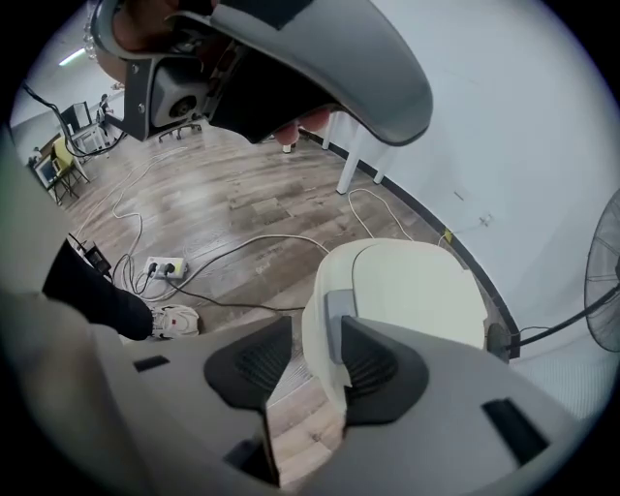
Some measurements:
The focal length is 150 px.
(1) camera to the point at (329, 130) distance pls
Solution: 1.392 metres
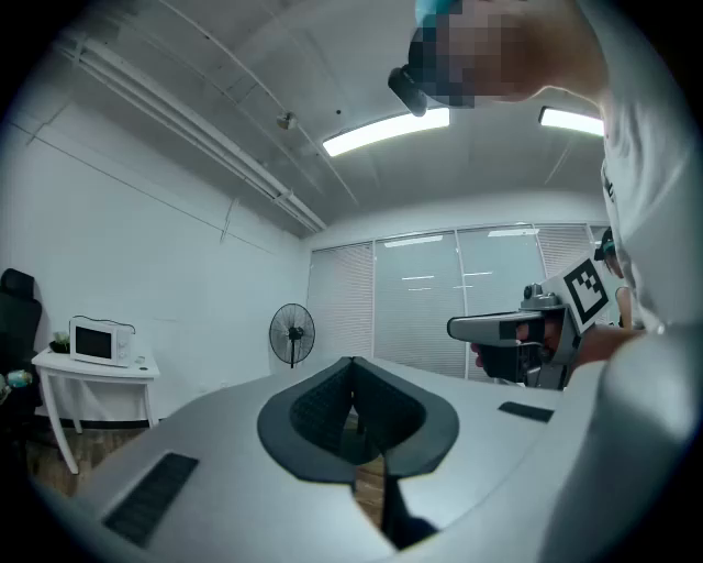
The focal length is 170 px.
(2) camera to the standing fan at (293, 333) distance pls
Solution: 2.159 metres
